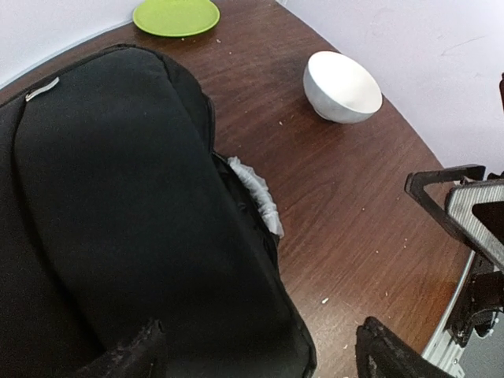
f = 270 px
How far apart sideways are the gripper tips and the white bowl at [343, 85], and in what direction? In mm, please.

right: 121

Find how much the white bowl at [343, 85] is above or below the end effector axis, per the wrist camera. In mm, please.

up: 91

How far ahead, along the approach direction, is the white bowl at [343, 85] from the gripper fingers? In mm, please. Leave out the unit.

334

